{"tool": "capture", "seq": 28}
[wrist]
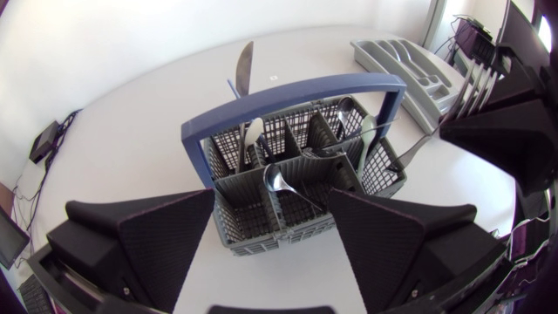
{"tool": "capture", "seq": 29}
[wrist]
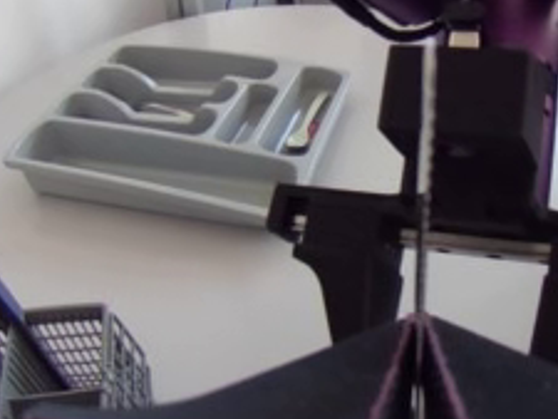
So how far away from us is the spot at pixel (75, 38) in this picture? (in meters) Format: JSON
{"result_m": 1.054}

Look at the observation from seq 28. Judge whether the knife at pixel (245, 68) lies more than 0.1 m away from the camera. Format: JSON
{"result": true}

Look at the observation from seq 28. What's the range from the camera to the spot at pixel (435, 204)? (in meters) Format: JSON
{"result_m": 0.270}

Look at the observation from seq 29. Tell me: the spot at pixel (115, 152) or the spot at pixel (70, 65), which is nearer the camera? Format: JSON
{"result": "spot at pixel (115, 152)"}

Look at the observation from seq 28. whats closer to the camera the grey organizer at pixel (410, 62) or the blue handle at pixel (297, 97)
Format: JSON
{"result": "blue handle"}

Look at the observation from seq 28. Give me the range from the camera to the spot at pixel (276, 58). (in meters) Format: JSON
{"result_m": 0.546}

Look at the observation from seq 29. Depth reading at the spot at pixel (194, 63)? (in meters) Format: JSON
{"result_m": 0.763}

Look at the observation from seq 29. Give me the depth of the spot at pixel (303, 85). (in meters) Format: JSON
{"result_m": 0.716}

